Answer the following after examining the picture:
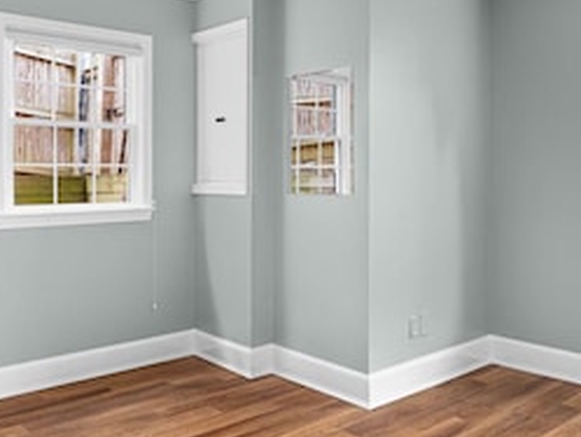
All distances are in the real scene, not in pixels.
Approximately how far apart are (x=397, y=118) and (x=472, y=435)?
6.03ft

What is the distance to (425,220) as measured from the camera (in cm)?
430

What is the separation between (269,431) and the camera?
3610 millimetres

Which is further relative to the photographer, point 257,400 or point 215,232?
point 215,232

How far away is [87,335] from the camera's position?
176 inches

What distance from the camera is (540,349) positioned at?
454cm

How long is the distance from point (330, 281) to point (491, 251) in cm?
133

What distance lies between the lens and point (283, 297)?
4550 millimetres

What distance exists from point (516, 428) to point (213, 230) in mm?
2362

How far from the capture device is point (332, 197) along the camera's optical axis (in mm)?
4175

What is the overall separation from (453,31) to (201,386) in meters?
2.83

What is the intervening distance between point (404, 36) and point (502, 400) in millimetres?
2266

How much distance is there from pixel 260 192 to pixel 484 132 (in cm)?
164

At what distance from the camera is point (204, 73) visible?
485 centimetres

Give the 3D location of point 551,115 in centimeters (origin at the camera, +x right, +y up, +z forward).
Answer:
(173, 69, 438)

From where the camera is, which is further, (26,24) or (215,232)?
(215,232)

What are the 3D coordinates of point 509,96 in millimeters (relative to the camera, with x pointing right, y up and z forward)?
(1530, 852, 4604)

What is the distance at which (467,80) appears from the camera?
4536 millimetres

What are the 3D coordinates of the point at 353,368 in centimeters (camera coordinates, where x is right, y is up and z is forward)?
(38, -88, 406)

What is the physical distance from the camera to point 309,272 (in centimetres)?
436
